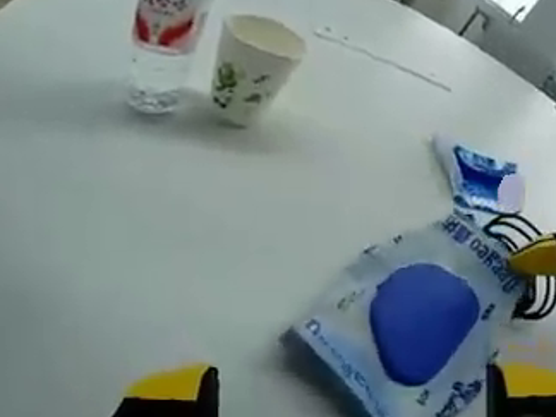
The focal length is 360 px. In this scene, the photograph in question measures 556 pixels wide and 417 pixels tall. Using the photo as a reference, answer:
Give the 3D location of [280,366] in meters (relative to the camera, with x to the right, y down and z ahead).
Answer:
(-0.001, 0.089, 0.193)

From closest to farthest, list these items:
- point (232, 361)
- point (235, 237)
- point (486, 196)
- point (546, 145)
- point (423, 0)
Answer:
point (232, 361) → point (235, 237) → point (486, 196) → point (546, 145) → point (423, 0)

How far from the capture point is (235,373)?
182mm

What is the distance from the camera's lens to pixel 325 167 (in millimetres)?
317

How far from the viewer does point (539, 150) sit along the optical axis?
647 millimetres

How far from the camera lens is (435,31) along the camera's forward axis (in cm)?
94.6

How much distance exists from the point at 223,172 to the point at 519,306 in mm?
290

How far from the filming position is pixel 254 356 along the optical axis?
0.630 ft

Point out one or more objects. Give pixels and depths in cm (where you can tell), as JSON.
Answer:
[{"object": "coiled black cable", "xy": [532, 302]}, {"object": "paper cup", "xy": [253, 67], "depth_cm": 26.0}, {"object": "blue tissue pack", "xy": [481, 175], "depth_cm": 38.8}, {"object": "round white table", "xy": [35, 232]}, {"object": "water bottle", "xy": [170, 6]}]

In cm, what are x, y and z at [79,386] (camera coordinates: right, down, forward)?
(-10.5, 8.6, 14.7)

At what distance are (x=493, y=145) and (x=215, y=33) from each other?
469 mm

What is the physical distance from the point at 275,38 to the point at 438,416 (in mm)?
312

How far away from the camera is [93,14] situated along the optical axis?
0.350 m

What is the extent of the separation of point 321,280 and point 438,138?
28.8 cm

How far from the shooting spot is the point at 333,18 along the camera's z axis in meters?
0.613

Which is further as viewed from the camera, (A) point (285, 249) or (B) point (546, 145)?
(B) point (546, 145)

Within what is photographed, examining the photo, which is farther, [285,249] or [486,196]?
[486,196]

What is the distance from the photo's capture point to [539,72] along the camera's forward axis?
1.621 meters
